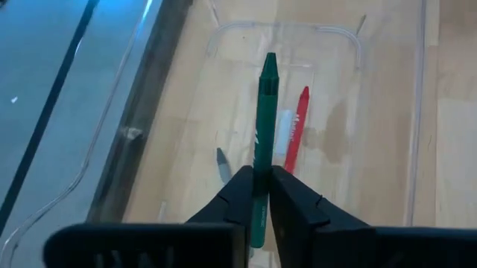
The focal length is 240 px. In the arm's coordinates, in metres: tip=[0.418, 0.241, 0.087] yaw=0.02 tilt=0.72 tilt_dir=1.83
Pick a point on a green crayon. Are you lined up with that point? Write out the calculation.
Green crayon: pixel (262, 141)
Spot straight below the gripper: (277, 197)
Error right in the picture ≈ 0.003 m
Error up in the picture ≈ 0.011 m
Picture right, in the arm's axes = (cos(yaw), sin(yaw)) = (cos(0.02), sin(0.02)) = (1.000, 0.020)
Picture up, in the arm's axes = (-sin(yaw), cos(yaw)) = (-0.020, 1.000)
Move = error right × picture right + error up × picture up = 0.003 × (1.000, 0.020) + 0.011 × (-0.020, 1.000) = (0.003, 0.011) m
Target = tip + move = (0.418, 0.241) + (0.003, 0.011) = (0.421, 0.252) m
Distance to move = √(0.003² + 0.011²) = 0.011 m
Lined up (within 0.02 m)? 0.011 < 0.02, so yes
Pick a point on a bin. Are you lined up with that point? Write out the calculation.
Bin: pixel (350, 45)
Spot straight below the gripper: (277, 197)
Error right in the picture ≈ 0.074 m
Error up in the picture ≈ 0.133 m
Picture right, in the arm's axes = (cos(yaw), sin(yaw)) = (cos(0.02), sin(0.02)) = (1.000, 0.020)
Picture up, in the arm's axes = (-sin(yaw), cos(yaw)) = (-0.020, 1.000)
Move = error right × picture right + error up × picture up = 0.074 × (1.000, 0.020) + 0.133 × (-0.020, 1.000) = (0.071, 0.134) m
Target = tip + move = (0.418, 0.241) + (0.071, 0.134) = (0.489, 0.375) m
Distance to move = √(0.071² + 0.134²) = 0.152 m
Lined up (within 0.02 m)? 0.152 ≥ 0.02, so no
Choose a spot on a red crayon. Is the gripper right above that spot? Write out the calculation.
Red crayon: pixel (296, 129)
Spot straight below the gripper: (277, 197)
Error right in the picture ≈ 0.019 m
Error up in the picture ≈ 0.057 m
Picture right, in the arm's axes = (cos(yaw), sin(yaw)) = (cos(0.02), sin(0.02)) = (1.000, 0.020)
Picture up, in the arm's axes = (-sin(yaw), cos(yaw)) = (-0.020, 1.000)
Move = error right × picture right + error up × picture up = 0.019 × (1.000, 0.020) + 0.057 × (-0.020, 1.000) = (0.018, 0.057) m
Target = tip + move = (0.418, 0.241) + (0.018, 0.057) = (0.436, 0.298) m
Distance to move = √(0.018² + 0.057²) = 0.060 m
Lined up (within 0.02 m)? 0.060 ≥ 0.02, so no
